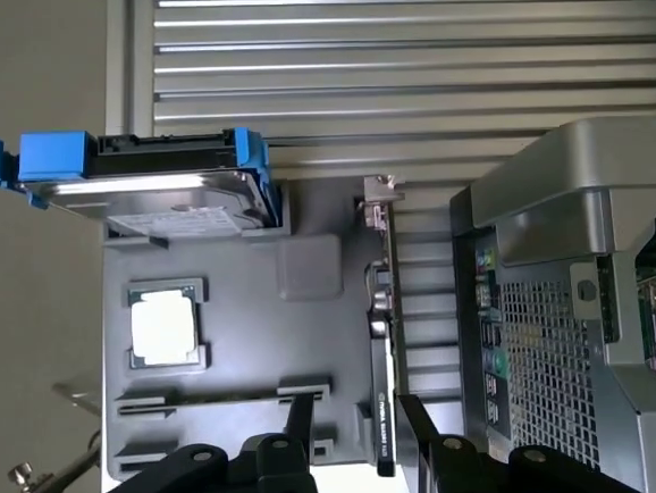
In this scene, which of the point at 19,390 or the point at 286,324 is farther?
the point at 19,390

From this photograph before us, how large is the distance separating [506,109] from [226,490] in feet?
1.17

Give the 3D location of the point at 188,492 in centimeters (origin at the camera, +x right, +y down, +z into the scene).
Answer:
(-2.7, 4.8, 8.7)

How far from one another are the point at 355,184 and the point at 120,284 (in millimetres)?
188

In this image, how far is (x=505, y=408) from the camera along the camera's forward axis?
0.940 ft

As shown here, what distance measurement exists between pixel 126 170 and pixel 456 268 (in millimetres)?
237

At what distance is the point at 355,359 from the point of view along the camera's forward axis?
0.33 metres

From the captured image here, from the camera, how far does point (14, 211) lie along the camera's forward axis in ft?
3.95

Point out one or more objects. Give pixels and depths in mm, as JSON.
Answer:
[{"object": "grey parts tray", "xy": [312, 272], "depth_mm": 193}, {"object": "gpu", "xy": [383, 340], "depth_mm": 252}, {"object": "CPU chip", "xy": [166, 331], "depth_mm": 306}]

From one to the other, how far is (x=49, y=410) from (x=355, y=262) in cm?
117.3

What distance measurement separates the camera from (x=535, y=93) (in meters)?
0.36

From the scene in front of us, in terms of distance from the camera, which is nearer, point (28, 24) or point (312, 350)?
point (312, 350)

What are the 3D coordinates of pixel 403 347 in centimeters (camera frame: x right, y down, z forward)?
(5.6, 7.5, 33.4)

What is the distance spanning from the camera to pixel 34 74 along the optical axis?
1.23 metres

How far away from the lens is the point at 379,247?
1.109ft

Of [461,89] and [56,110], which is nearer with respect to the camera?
[461,89]

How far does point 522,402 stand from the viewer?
0.875 feet

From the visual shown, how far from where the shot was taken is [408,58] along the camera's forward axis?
36.2 centimetres
